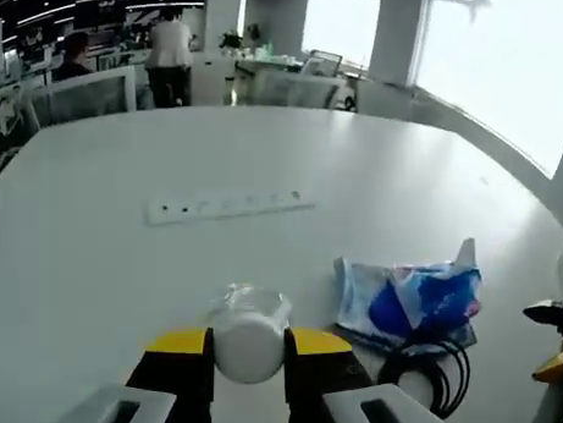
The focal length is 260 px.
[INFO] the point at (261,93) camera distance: 98 cm
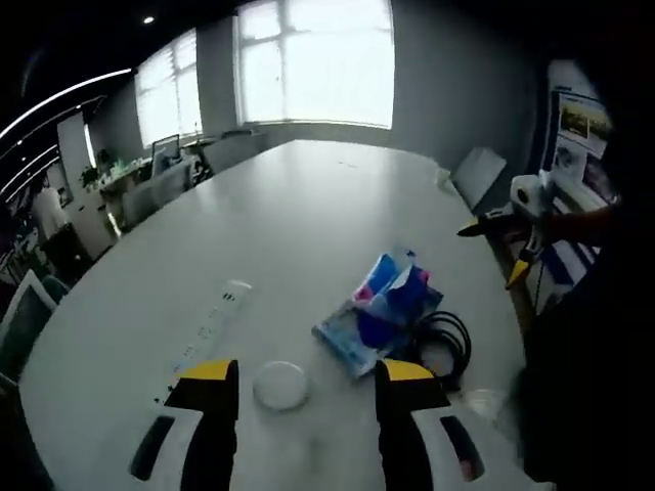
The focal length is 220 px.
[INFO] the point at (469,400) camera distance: 21 cm
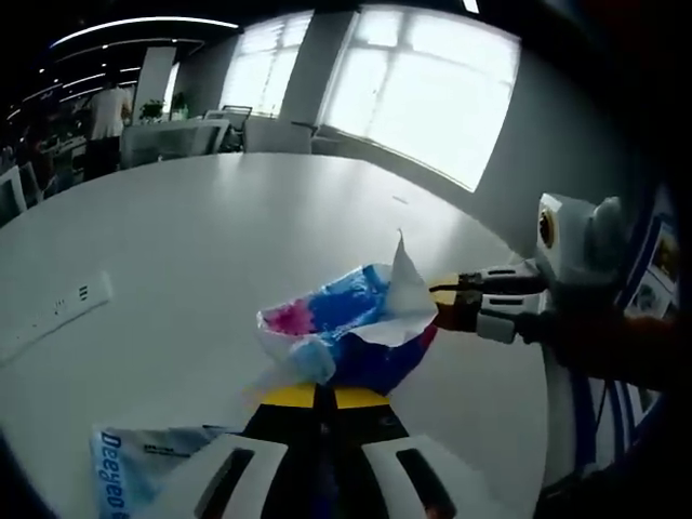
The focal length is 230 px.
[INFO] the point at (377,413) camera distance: 8 cm
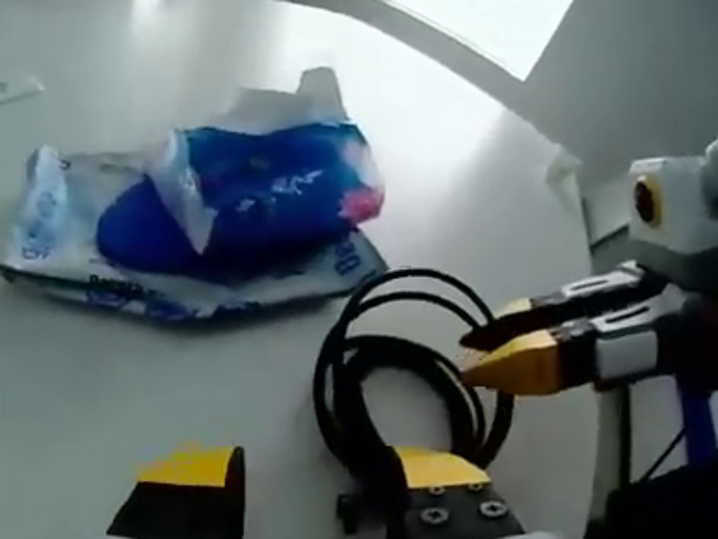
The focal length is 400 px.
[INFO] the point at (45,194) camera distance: 19 cm
